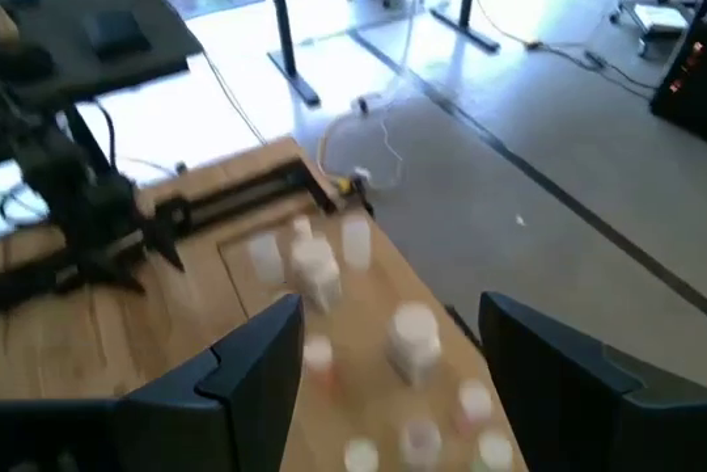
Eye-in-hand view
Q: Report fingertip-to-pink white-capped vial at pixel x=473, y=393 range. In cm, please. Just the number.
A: 28.8
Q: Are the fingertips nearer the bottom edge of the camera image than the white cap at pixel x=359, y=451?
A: no
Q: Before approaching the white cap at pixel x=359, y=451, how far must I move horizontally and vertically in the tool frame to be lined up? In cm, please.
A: left: 0.9 / down: 21.8
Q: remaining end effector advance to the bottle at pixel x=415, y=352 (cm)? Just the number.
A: 21.7
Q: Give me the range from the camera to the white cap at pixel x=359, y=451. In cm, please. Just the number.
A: 33.1
